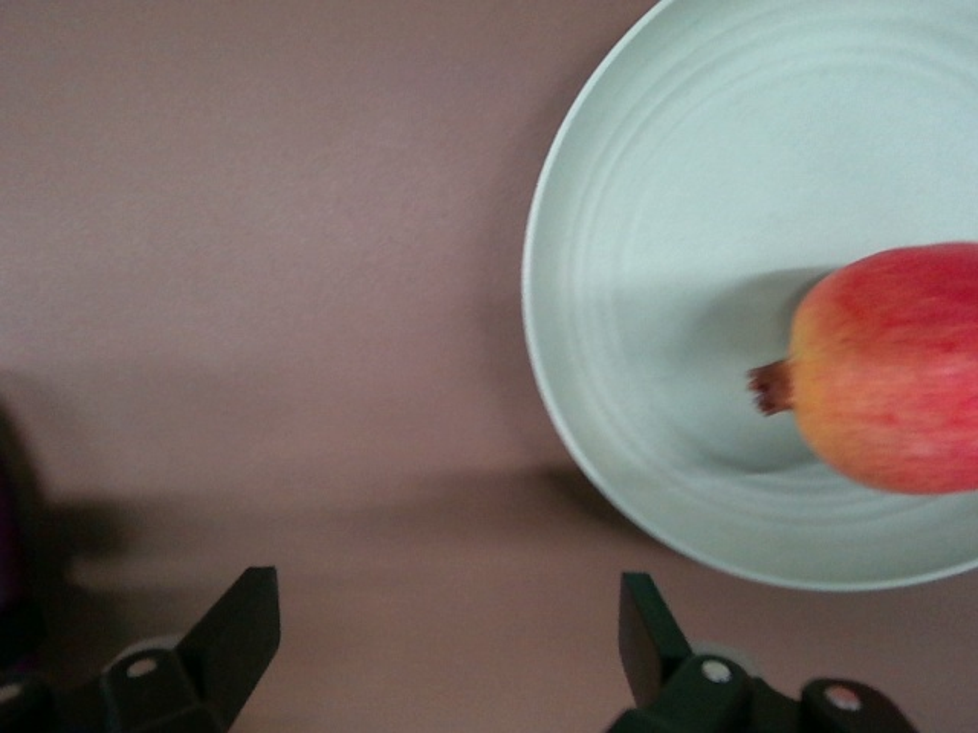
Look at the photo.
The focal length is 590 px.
how far should the hand go to the side and up or down to be in front of the apple
A: 124 millimeters left; 60 millimeters down
B: 124 millimeters right; 60 millimeters up
C: 124 millimeters left; 60 millimeters up
D: 124 millimeters right; 60 millimeters down
B
Estimate depth: the apple.
A: 164 millimeters
B: 81 millimeters
C: 40 millimeters
D: 335 millimeters
A
